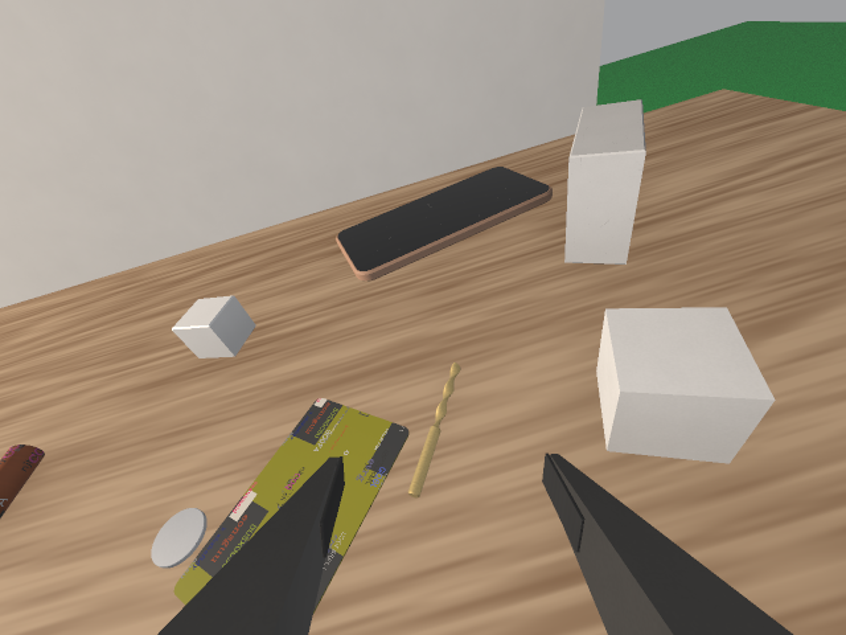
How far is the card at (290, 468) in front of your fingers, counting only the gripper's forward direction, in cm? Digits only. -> 2.8
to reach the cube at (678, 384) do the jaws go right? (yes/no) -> yes
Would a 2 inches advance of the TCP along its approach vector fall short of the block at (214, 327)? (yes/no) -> yes
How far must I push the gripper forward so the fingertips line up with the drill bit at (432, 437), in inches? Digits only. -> 0.9
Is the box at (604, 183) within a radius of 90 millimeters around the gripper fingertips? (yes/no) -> no
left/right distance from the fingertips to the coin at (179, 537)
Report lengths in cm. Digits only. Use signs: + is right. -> -10.2
